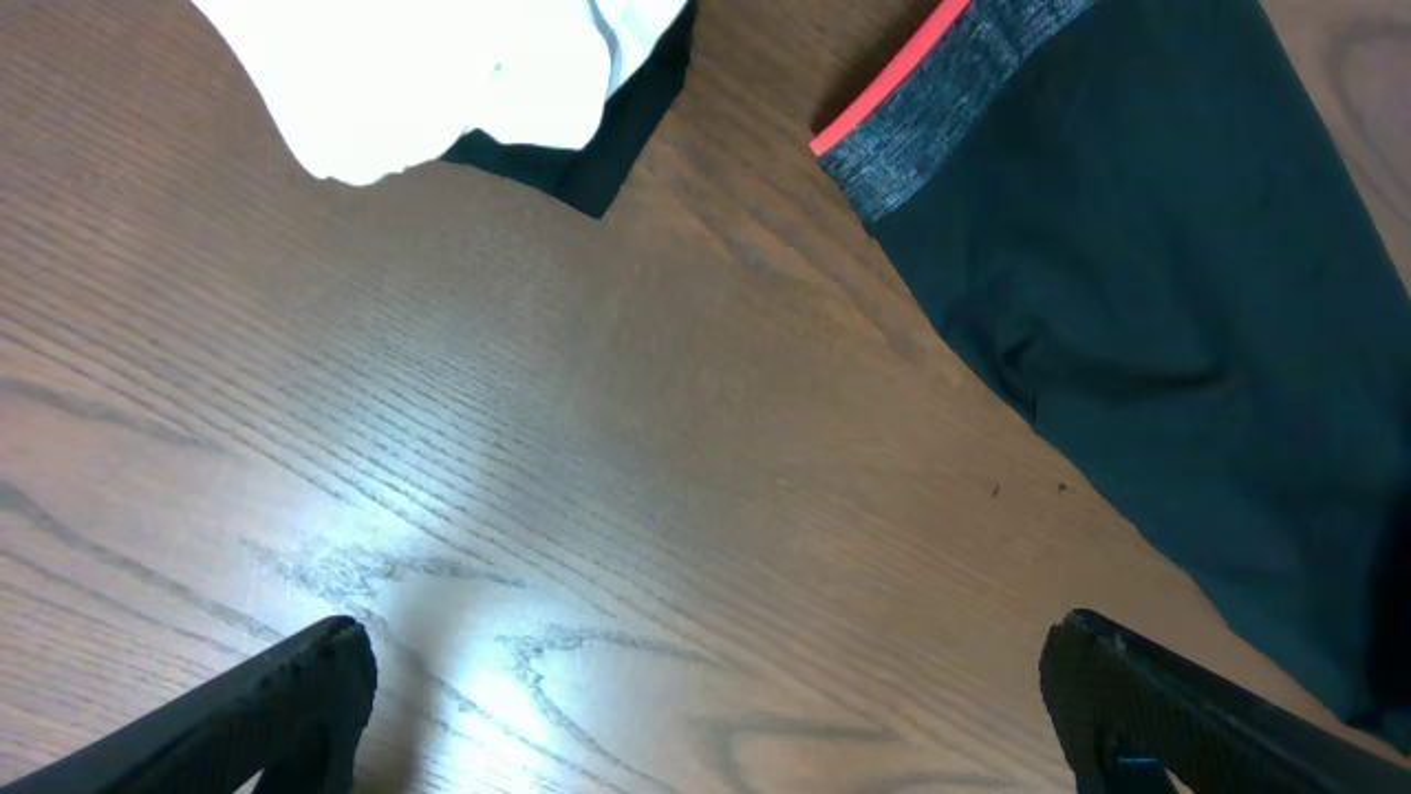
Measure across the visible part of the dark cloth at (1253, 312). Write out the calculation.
Physical size ≈ 19.8 cm
Edge pixels: (1089, 478), (1361, 204)
Apparent size = sqrt((1361 - 1089)^2 + (478 - 204)^2) = 386 px
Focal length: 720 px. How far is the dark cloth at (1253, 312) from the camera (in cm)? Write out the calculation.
Distance from the camera = focal length * physical size / apparent size = 720 * 19.8 / 386 = 36.9 cm
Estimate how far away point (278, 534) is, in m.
0.322
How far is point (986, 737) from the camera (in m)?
0.403
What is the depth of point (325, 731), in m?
0.085
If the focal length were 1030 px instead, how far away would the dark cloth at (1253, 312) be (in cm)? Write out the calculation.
Distance from the camera = focal length * physical size / apparent size = 1030 * 19.8 / 386 = 52.8 cm
